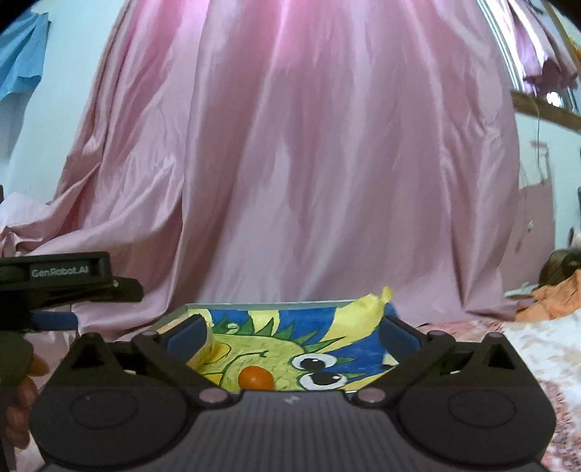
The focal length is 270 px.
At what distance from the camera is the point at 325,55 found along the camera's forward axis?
1.427 feet

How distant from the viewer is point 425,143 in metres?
0.49

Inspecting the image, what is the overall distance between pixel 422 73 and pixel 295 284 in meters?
0.57

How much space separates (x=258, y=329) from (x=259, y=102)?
1.527 feet

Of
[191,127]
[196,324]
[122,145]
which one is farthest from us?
[122,145]

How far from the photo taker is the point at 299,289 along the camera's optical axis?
50.0 cm

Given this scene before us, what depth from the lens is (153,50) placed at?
42.8cm

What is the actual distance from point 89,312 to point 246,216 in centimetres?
36.1

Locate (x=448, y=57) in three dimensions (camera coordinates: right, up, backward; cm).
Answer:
(38.5, 48.3, -44.8)

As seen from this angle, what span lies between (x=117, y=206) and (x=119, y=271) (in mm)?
141

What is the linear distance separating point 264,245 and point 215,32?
44.9 centimetres

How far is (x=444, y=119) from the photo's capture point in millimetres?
512

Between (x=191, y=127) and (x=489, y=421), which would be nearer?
(x=489, y=421)

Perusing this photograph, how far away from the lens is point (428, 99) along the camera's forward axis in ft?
1.62

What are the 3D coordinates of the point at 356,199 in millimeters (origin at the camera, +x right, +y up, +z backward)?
(114, 95, -465)

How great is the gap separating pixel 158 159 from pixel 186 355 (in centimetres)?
50.8

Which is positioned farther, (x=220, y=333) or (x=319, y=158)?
(x=319, y=158)

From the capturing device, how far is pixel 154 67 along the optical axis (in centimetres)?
45.1

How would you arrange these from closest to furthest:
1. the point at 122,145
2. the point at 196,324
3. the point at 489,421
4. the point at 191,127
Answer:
the point at 489,421 < the point at 196,324 < the point at 191,127 < the point at 122,145

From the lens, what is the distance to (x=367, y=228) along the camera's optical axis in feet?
1.60

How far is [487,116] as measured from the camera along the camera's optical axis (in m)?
0.42

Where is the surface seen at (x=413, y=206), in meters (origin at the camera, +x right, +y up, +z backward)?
(0.244, 0.093, -0.501)

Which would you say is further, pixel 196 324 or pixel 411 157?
pixel 411 157
